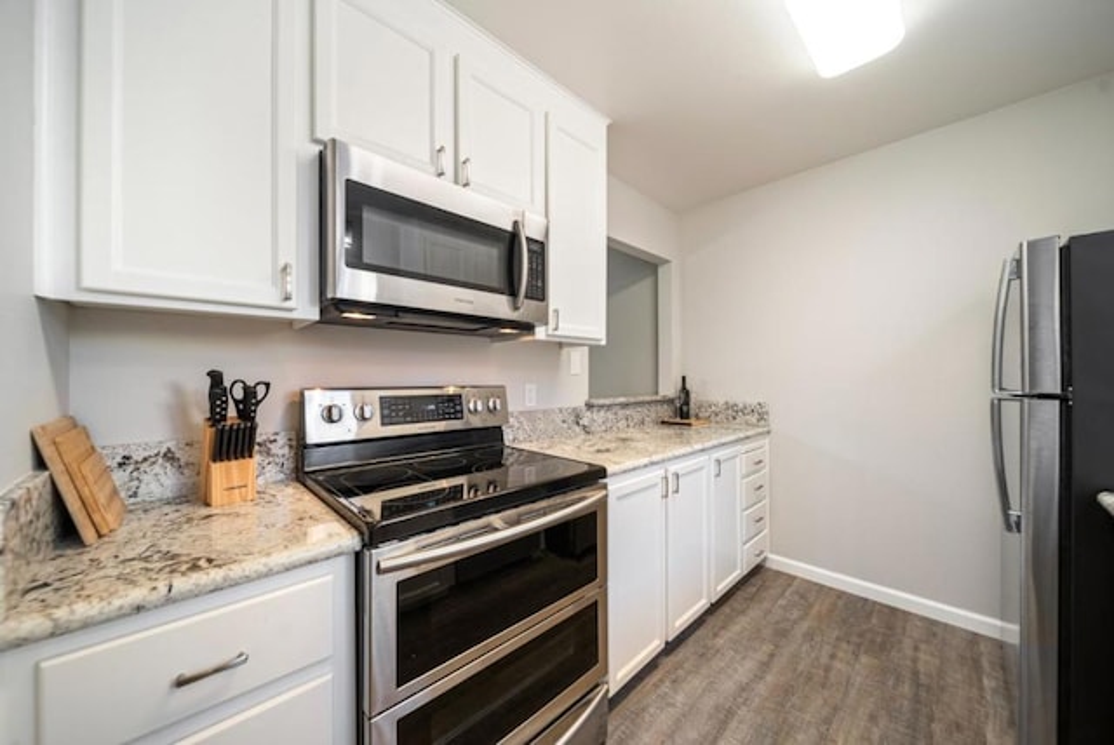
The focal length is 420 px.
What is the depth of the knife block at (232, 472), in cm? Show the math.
Endpoints: (228, 417), (228, 505)
Real span ≈ 23.2 cm
Apparent span = 505 - 417 = 88 px
Depth = focal length × real span / apparent span = 420 × 23.2 / 88 = 110.7 cm
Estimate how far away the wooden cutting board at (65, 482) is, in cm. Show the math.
Endpoints: (62, 416), (88, 545)
Real span ≈ 26.3 cm
Apparent span = √((88 - 62)² + (545 - 416)²) = 132 px
Depth = focal length × real span / apparent span = 420 × 26.3 / 132 = 83.7 cm
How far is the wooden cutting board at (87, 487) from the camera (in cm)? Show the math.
Endpoints: (69, 430), (116, 529)
Real span ≈ 24.0 cm
Apparent span = √((116 - 69)² + (529 - 430)²) = 110 px
Depth = focal length × real span / apparent span = 420 × 24.0 / 110 = 91.6 cm
